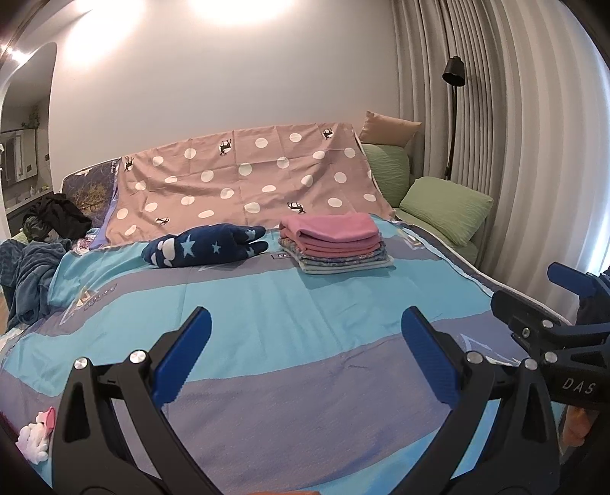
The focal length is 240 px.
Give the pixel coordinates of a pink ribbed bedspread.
Pink ribbed bedspread not visible.

Locate a black floor lamp with one point.
<453, 114>

Estimate how far from the lens pixel <326, 387> is. Roughly is fine. Spell it out.
Two hundred fifty-one millimetres.

Can you see the blue bedspread? Answer yes or no.
Yes.

Along the viewing direction, how far away is pixel <371, 366>? Roughly is fine. Spell it out.
Two hundred seventy-six millimetres.

What's the camera's distance to the pink polka-dot sheet @ <244, 183>? Roughly is fine. Spell it out.
One thousand one hundred twenty-six millimetres.

